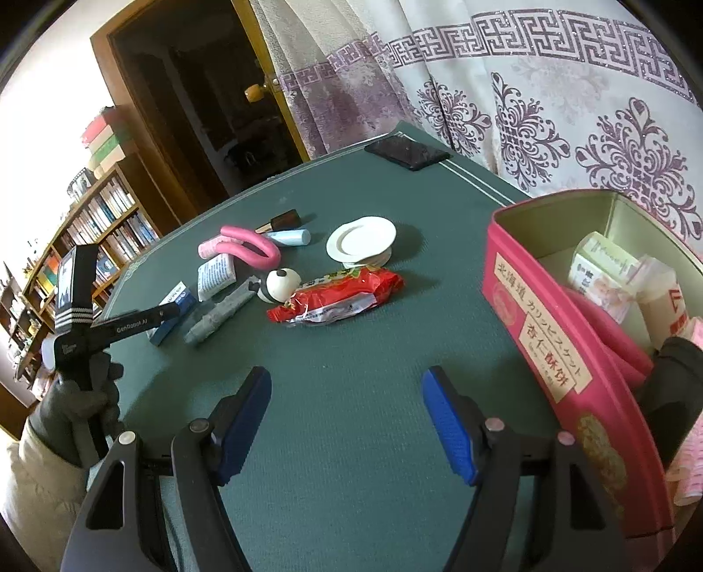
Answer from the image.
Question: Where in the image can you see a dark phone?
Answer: x=409, y=152

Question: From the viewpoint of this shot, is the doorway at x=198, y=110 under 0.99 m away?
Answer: No.

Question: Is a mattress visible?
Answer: No.

